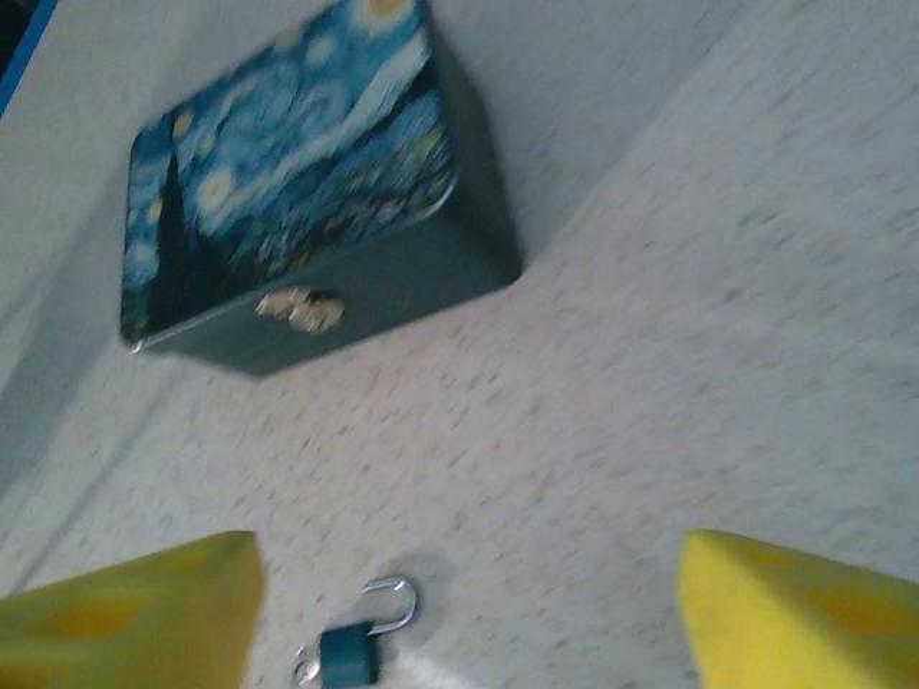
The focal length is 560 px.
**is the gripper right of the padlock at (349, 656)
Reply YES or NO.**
YES

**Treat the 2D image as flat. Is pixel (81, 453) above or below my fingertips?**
above

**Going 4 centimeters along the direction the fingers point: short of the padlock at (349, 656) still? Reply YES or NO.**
YES

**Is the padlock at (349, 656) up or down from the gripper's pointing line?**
down

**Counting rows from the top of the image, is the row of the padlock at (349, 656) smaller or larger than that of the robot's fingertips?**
larger

